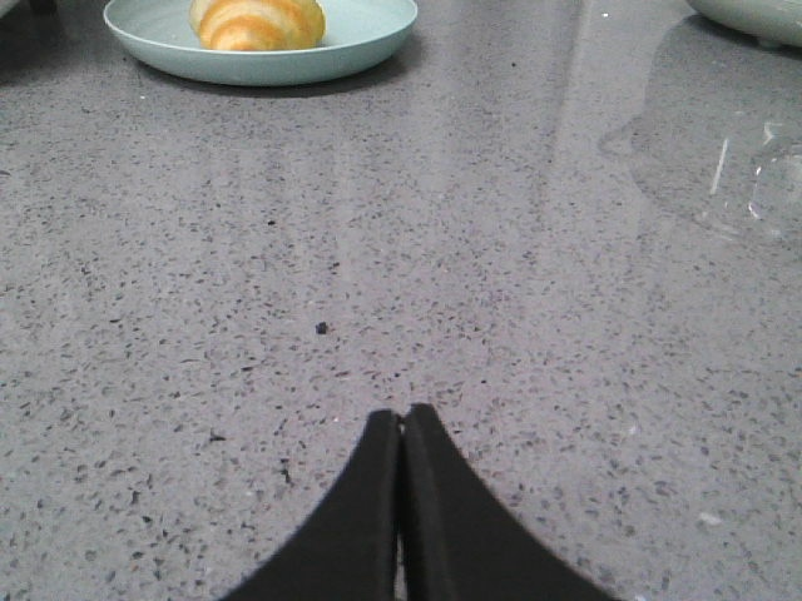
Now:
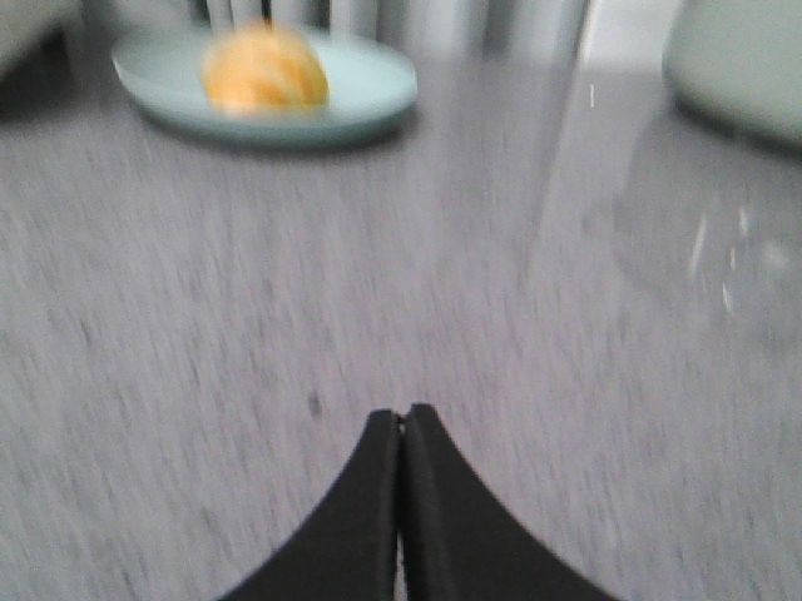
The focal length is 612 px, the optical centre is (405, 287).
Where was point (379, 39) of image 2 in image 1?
out of view
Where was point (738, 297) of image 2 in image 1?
[766, 204]
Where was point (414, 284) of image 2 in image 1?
[422, 211]
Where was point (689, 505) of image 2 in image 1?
[719, 410]
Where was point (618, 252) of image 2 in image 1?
[637, 167]
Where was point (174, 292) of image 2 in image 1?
[175, 232]
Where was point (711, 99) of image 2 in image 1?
[731, 7]
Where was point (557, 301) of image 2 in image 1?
[573, 219]
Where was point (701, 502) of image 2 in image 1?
[731, 407]
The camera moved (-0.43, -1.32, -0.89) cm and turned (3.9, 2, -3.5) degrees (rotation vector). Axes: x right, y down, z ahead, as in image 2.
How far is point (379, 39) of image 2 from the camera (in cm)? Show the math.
Same point in image 1: out of view, so can't triangulate
Depth by eye ≈ 66.2 cm
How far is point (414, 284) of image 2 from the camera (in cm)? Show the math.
Same point in image 1: (422, 211)
Lens distortion: small
With the camera's turn undone = (422, 211) rotated by (-3.9, -2, 3.5) degrees = (404, 254)
Disparity in y = 254 − 284 = -30 px
Pixels from centre = 254 − 287 = -33 px
Depth = (focal length × move down − pixels from centre × move ahead) / disparity = (612 × (-1.32) − (-33) × (-0.89)) / (-30) = (-807.84 − 29.37) / (-30) = -837.21 / (-30) = 27.9 cm
